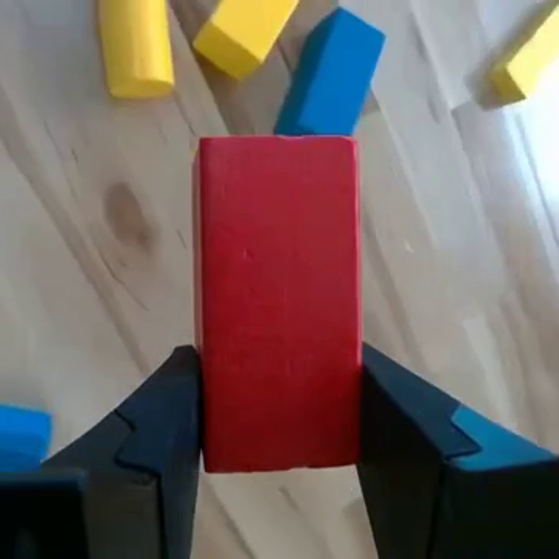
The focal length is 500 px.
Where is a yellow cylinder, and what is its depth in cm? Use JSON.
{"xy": [137, 44], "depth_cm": 21.2}
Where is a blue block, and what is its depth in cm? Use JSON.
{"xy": [328, 76], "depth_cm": 23.8}
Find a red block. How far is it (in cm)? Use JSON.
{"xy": [278, 295], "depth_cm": 8.9}
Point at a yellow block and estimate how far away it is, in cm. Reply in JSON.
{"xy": [244, 31], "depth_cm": 22.8}
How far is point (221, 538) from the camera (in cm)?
26.7
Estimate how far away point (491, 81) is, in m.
0.307
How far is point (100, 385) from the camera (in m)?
0.242
